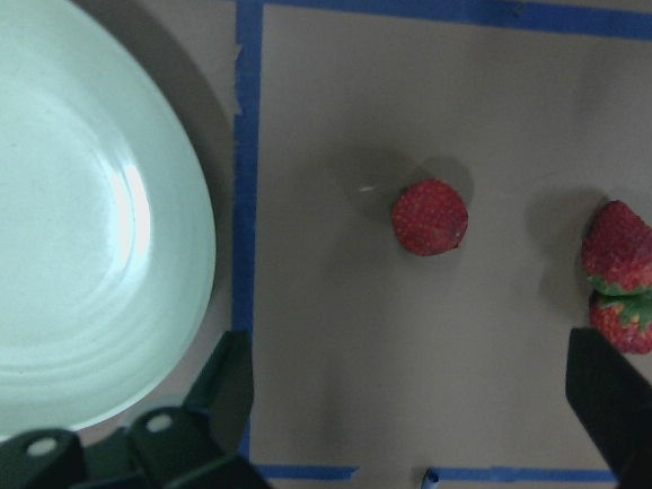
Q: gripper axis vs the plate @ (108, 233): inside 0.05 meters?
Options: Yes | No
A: No
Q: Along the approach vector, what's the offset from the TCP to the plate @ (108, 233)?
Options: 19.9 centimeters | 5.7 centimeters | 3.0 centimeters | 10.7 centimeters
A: 5.7 centimeters
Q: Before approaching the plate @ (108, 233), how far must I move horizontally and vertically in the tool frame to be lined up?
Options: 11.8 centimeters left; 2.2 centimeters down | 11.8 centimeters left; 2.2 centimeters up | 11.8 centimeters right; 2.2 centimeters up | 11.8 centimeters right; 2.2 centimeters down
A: 11.8 centimeters left; 2.2 centimeters up
